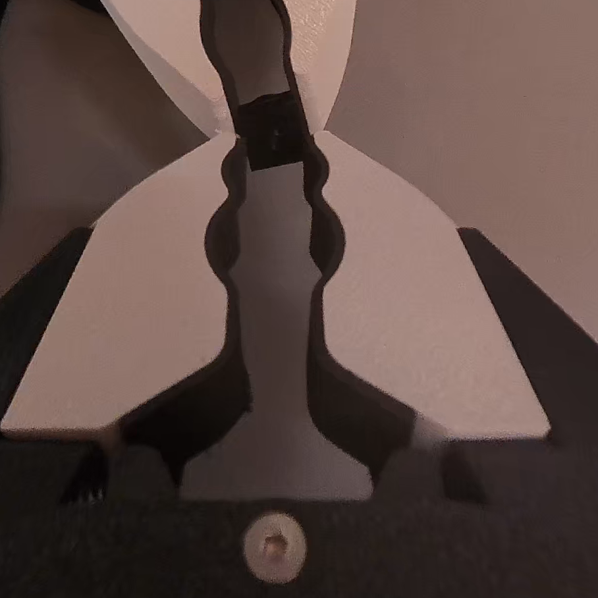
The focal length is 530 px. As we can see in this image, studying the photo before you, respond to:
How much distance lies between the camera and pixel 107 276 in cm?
8.5

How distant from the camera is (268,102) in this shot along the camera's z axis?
13.4 cm

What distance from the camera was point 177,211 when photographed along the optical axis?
97 millimetres

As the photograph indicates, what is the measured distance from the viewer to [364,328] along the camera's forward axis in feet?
0.26

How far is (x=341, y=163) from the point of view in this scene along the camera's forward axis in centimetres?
11.0

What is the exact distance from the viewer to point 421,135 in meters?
0.22
